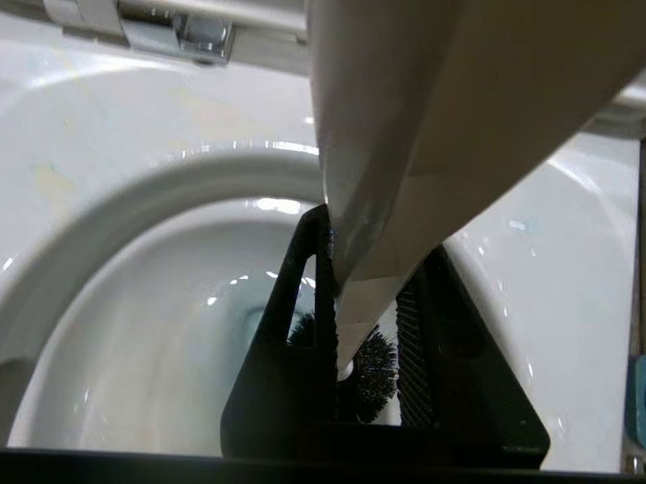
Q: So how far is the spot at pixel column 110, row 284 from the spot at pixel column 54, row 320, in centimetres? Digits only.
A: 4.1
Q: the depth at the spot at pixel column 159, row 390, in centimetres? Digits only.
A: 33.9
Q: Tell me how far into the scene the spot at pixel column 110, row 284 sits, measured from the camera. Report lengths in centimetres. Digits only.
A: 29.0
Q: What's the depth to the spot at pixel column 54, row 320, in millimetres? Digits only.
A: 260
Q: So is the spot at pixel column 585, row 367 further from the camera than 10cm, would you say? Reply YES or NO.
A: YES
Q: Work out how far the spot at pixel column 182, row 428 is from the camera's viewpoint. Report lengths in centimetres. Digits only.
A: 34.7
